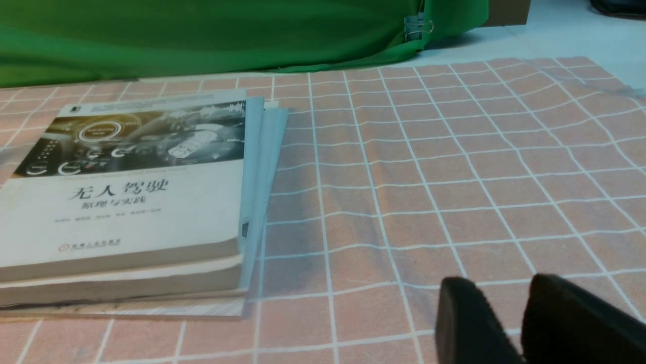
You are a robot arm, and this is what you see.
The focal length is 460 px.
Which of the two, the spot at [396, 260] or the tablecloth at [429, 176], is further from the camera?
The tablecloth at [429, 176], it's more distant.
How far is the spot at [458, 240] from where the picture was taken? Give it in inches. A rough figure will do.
13 inches, roughly.
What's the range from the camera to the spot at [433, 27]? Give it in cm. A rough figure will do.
I'd estimate 58 centimetres.
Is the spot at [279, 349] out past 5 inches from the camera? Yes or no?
yes
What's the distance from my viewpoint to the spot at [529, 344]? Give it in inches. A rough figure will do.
The spot at [529, 344] sits about 4 inches away.
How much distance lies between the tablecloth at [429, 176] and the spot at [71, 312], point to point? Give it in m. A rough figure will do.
Around 0.33 metres.
